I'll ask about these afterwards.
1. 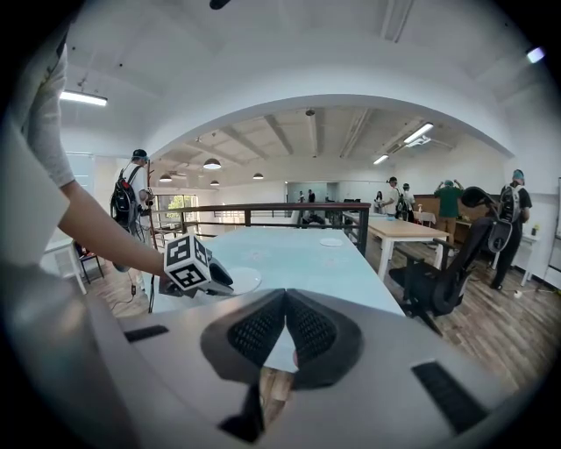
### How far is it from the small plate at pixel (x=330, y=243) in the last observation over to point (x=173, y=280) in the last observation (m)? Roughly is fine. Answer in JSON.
{"answer_m": 0.78}

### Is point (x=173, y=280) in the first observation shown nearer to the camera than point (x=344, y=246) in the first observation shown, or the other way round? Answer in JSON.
{"answer": "point (x=173, y=280) in the first observation shown"}

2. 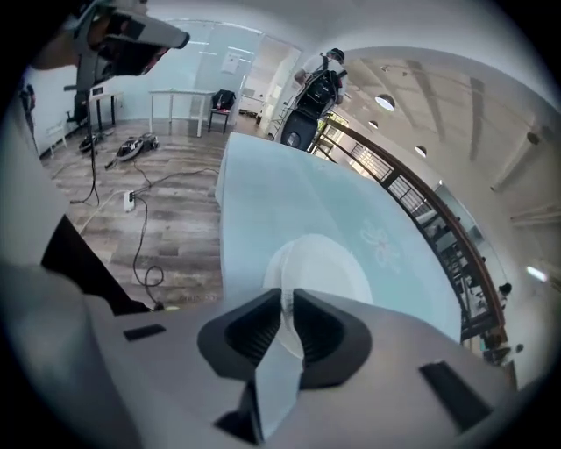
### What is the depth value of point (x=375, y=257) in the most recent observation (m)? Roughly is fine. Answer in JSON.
{"answer_m": 0.25}

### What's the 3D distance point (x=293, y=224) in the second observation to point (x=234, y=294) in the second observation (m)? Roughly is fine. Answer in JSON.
{"answer_m": 0.14}

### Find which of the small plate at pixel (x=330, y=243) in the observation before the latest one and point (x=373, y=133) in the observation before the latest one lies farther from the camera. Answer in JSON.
{"answer": "point (x=373, y=133) in the observation before the latest one"}

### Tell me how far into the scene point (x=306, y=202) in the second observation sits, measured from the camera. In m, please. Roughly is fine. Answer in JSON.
{"answer_m": 0.28}

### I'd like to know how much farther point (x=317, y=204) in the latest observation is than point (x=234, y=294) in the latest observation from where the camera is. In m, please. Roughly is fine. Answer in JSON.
{"answer_m": 0.16}

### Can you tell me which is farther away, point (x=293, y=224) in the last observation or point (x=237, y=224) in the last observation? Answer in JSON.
{"answer": "point (x=293, y=224) in the last observation"}

